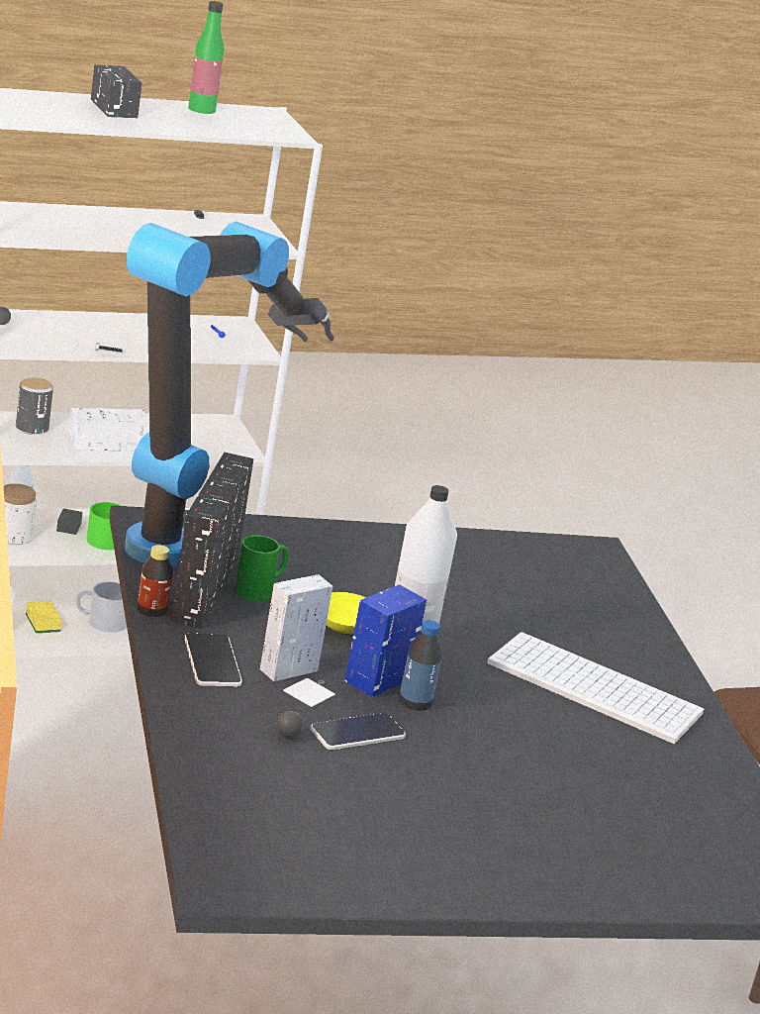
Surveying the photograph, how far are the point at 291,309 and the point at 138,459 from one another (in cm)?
45.5

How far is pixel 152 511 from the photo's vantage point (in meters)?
3.677

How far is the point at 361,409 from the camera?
632.4cm

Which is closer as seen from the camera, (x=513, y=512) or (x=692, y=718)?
(x=692, y=718)

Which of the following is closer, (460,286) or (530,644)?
(530,644)

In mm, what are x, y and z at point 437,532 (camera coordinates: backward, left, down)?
(-3446, -97, 42)

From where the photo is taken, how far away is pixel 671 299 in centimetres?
705.6

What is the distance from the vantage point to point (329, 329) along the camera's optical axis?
3.919m

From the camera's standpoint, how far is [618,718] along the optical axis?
3480mm

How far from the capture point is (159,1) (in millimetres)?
5974

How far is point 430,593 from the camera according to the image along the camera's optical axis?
3.489m

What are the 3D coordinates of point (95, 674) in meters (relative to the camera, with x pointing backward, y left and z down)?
(-4.685, 0.648, 0.382)

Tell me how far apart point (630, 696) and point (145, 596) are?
84.8cm

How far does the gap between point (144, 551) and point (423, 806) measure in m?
0.813

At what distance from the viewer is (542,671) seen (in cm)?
355.5

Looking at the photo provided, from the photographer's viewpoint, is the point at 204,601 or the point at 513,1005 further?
the point at 513,1005

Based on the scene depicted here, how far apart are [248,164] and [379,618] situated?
3.215 metres
